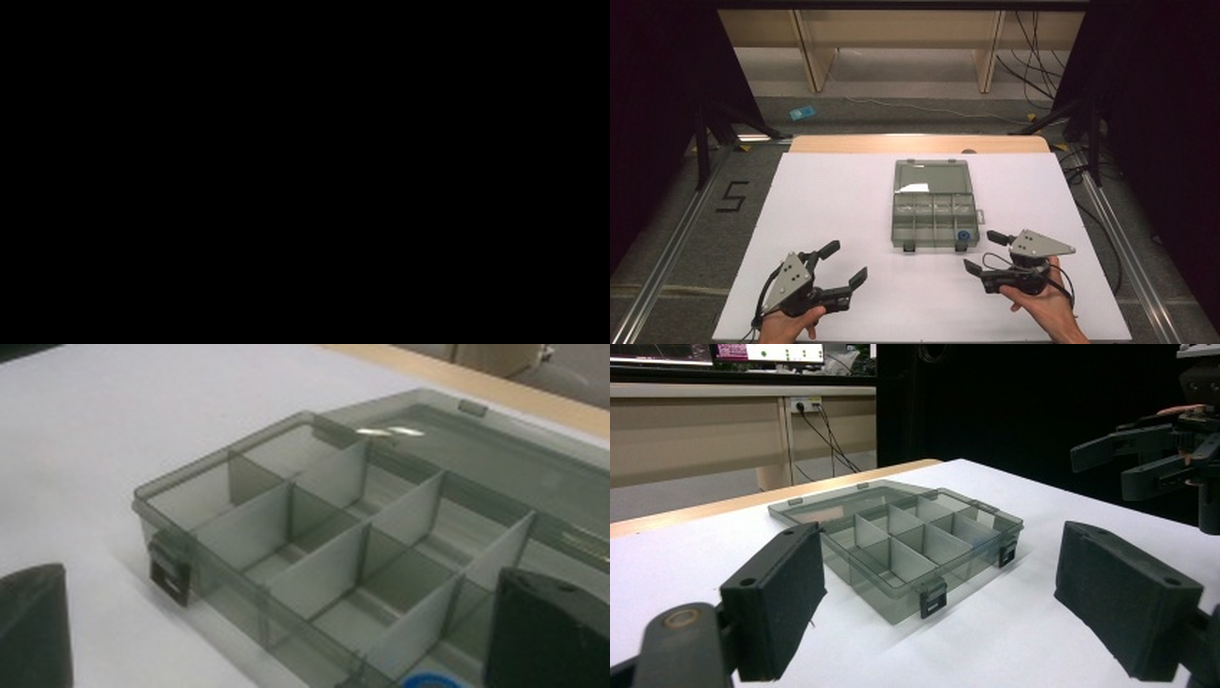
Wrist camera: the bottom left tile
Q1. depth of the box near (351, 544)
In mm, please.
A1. Roughly 256 millimeters.

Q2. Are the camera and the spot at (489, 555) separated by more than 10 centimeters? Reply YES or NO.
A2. YES.

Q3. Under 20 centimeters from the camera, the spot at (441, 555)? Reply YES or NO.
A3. NO.

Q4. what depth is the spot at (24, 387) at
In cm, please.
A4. Roughly 46.2 centimeters.

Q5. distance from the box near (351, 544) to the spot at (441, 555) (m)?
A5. Roughly 0.072 meters.

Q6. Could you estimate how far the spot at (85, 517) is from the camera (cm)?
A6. Roughly 31.9 centimeters.

